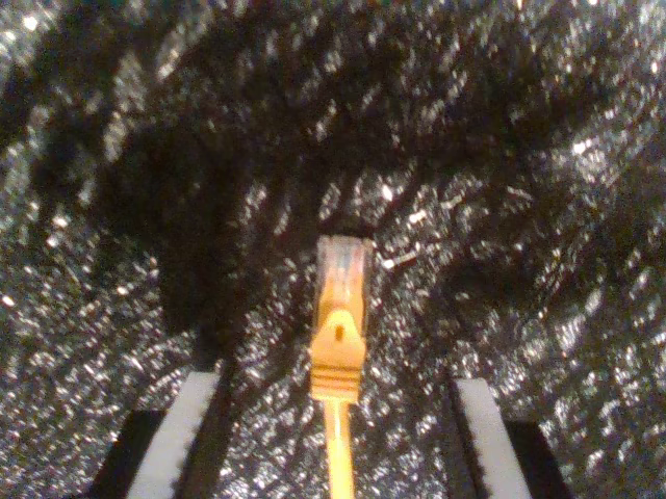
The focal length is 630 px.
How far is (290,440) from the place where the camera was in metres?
0.167

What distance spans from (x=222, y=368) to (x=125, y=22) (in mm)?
80

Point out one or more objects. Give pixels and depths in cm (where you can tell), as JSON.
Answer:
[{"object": "yellow-orange cable", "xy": [335, 457]}, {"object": "black foam mat", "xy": [520, 208], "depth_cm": 13.3}]

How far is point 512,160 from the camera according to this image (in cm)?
12.7

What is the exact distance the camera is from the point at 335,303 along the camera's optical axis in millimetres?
134

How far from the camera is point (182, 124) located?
0.118m

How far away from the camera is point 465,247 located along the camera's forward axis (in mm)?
138

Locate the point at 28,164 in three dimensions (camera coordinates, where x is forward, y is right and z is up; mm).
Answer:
(119, -58, 15)

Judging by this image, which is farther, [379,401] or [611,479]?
[611,479]

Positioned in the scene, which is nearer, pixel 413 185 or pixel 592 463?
pixel 413 185

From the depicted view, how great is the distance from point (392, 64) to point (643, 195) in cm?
6.2

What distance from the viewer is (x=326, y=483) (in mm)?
176

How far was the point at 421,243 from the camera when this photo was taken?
137mm

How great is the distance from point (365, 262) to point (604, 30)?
0.210 feet

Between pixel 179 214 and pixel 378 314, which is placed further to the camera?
pixel 378 314

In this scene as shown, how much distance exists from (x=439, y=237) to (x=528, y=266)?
22 mm

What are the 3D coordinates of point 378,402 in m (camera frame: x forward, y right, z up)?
(0.163, 0.010, -0.040)

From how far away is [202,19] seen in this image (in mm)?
110
